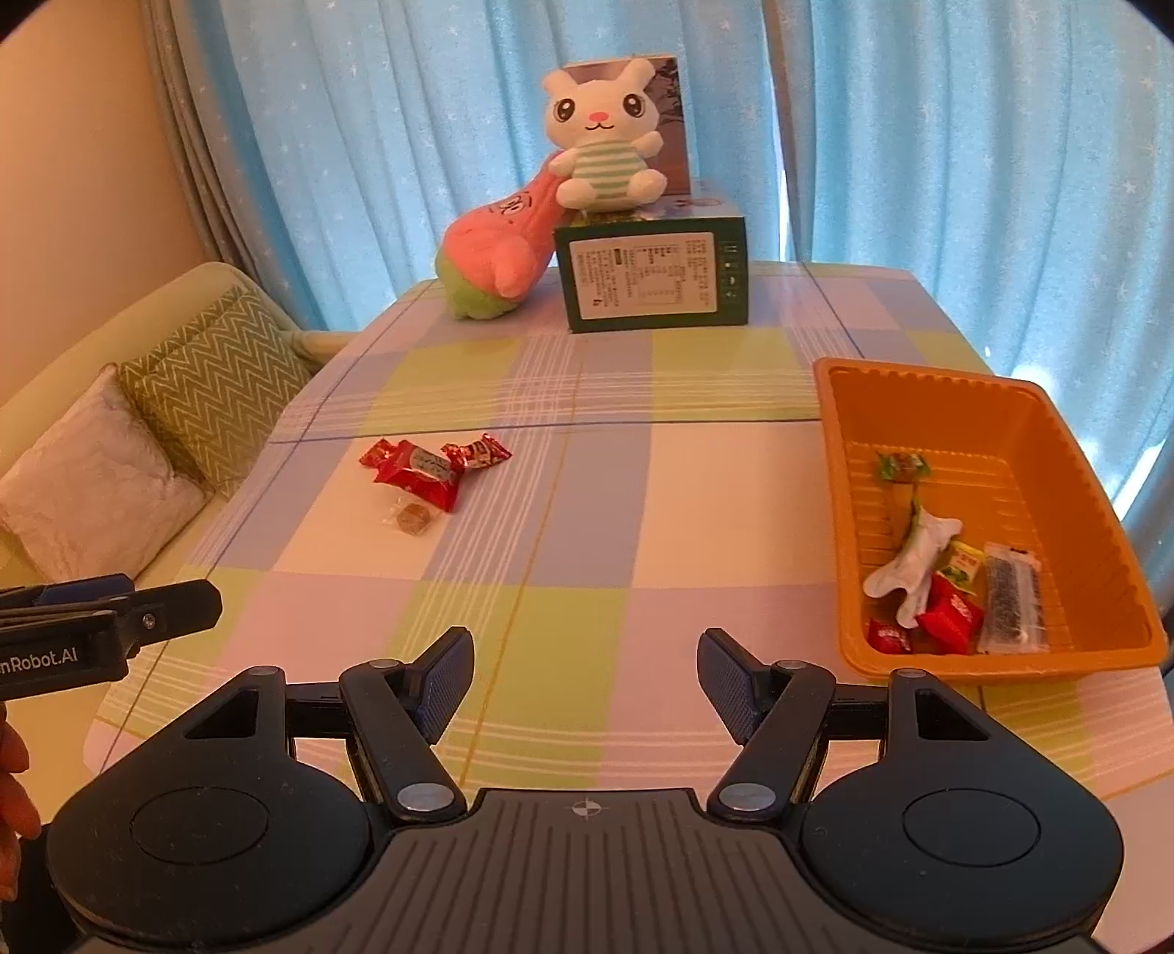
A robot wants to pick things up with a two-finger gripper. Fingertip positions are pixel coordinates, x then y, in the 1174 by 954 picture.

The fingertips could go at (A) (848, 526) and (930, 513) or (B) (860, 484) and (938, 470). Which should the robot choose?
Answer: B

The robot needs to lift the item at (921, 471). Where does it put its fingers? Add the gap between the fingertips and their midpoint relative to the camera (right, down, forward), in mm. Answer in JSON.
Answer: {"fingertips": [[862, 481], [937, 471]], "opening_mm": 71, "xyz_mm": [246, -26, 376]}

